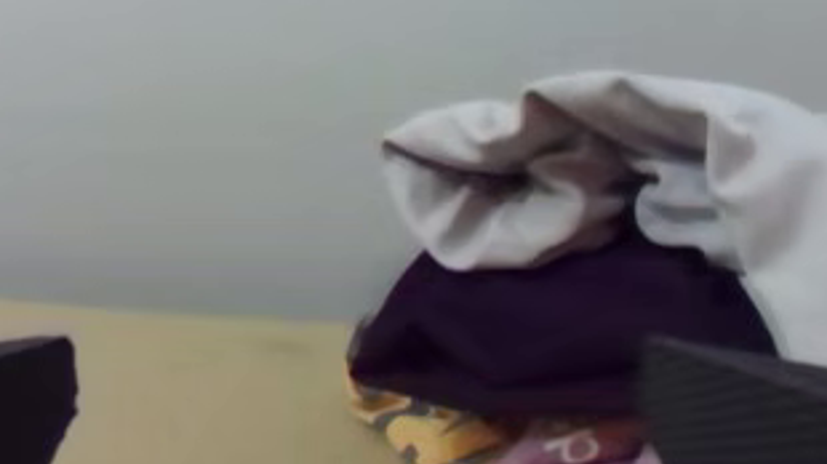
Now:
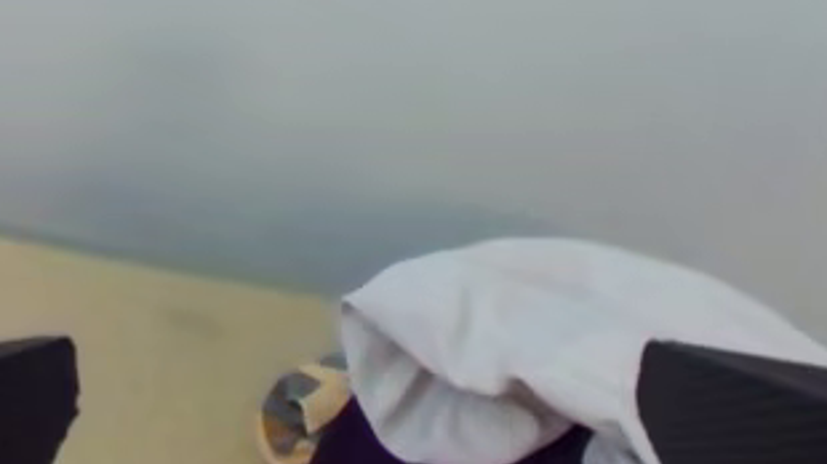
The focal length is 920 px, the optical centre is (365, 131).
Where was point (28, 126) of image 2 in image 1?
[113, 211]
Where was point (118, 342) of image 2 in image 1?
[208, 360]
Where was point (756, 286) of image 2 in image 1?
out of view
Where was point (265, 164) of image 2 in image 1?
[337, 215]
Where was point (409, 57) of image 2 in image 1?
[447, 84]
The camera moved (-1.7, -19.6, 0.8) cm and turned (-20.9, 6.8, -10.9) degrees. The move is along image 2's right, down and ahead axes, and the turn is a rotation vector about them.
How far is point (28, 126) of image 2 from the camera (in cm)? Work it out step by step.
In image 1: (113, 211)
Lens distortion: too large to triangulate
Estimated depth: about 54.6 cm
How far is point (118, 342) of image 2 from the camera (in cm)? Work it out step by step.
In image 1: (208, 360)
Lens distortion: too large to triangulate
Estimated depth: about 48.8 cm
